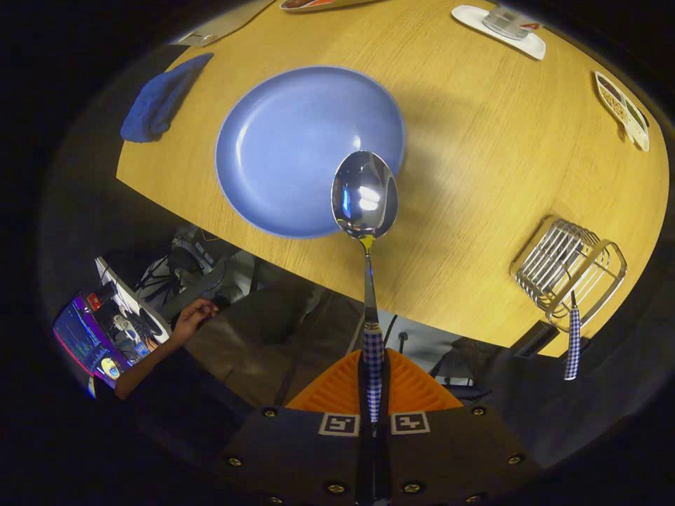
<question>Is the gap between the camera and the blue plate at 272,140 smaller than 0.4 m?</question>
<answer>yep</answer>
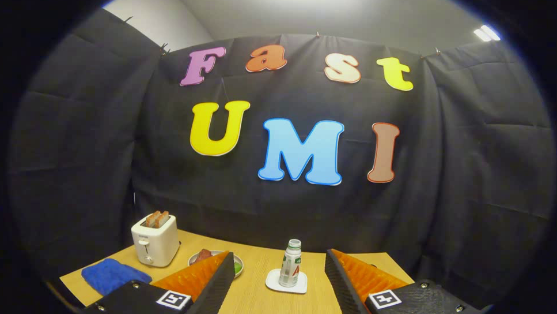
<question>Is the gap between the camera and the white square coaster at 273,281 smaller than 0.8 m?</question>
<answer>yep</answer>
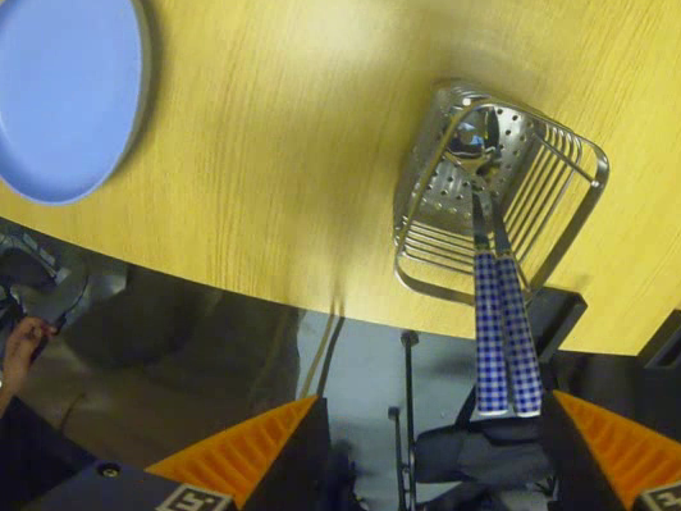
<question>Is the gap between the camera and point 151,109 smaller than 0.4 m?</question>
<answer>yep</answer>
